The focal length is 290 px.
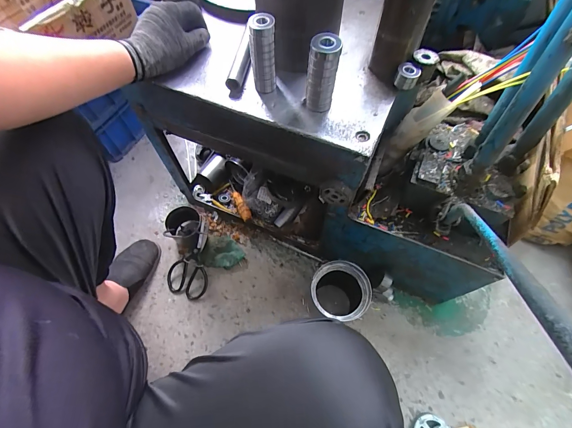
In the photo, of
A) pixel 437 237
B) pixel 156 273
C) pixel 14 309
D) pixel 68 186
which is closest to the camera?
pixel 14 309

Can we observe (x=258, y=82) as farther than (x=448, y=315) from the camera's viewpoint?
No

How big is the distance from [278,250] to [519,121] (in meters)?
0.579

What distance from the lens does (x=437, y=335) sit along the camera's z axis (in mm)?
707

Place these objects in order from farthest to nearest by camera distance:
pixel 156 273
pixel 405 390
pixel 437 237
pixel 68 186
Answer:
pixel 156 273
pixel 405 390
pixel 437 237
pixel 68 186

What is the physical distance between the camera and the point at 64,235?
41.2 centimetres

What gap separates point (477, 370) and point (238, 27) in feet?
2.912

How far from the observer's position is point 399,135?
513 millimetres

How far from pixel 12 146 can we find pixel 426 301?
853 mm

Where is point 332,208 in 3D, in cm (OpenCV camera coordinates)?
(8.9, -1.0, 56.4)

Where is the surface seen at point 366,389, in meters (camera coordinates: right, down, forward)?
(0.063, 0.136, 0.227)

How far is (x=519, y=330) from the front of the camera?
2.328 ft

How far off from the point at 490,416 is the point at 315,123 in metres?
0.729

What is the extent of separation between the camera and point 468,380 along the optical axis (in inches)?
26.17

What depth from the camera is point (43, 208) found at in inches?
15.63

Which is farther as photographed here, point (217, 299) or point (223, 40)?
point (217, 299)

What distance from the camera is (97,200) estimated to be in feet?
1.458

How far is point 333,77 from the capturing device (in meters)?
0.390

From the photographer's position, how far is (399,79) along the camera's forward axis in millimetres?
447

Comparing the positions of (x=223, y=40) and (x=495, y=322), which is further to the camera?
(x=495, y=322)

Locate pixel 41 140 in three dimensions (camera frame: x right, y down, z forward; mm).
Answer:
(-316, -95, 380)

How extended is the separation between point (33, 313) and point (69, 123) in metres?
0.267

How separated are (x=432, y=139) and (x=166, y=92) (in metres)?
0.458
